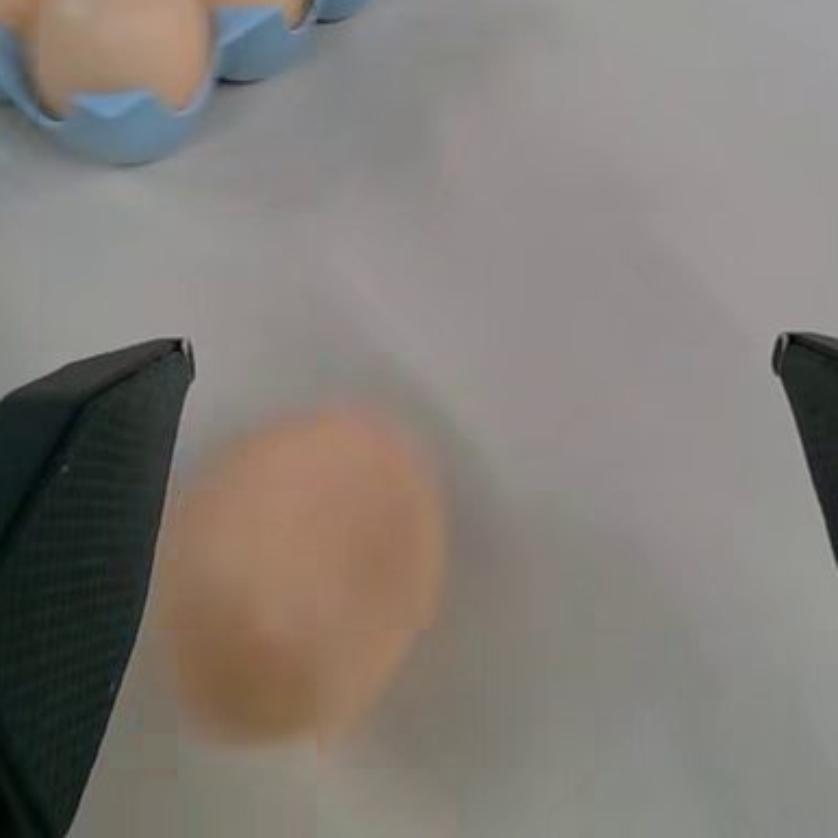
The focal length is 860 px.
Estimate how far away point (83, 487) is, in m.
0.072
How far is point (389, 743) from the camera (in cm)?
12.2
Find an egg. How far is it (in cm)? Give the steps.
Pixel: (120, 22)
Edge pixels: (32, 39), (210, 29)
Span in pixels = sqrt((210 - 32)^2 + (39 - 29)^2) = 178 px
Physical span ≈ 4.2 cm
Distance = focal length * physical span / span in pixels = 860 * 4.2 / 178 = 20.3 cm
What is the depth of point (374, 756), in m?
0.120
